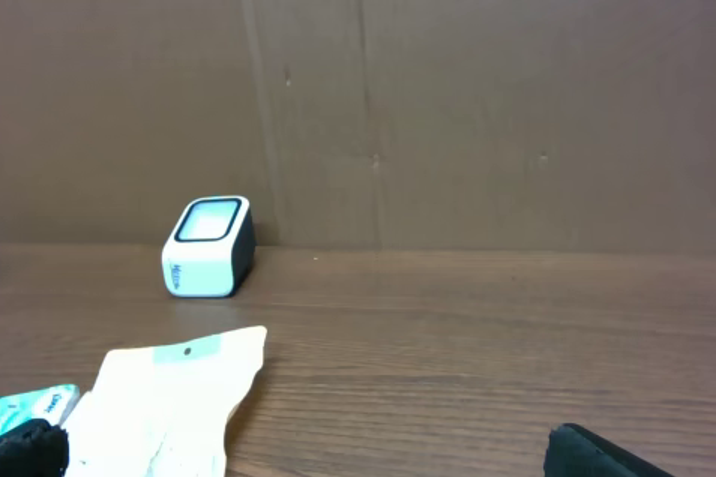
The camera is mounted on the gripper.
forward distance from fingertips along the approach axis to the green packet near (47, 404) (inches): 9.1
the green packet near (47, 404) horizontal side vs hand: left
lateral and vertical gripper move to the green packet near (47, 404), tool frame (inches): left by 8.4, down by 7.3
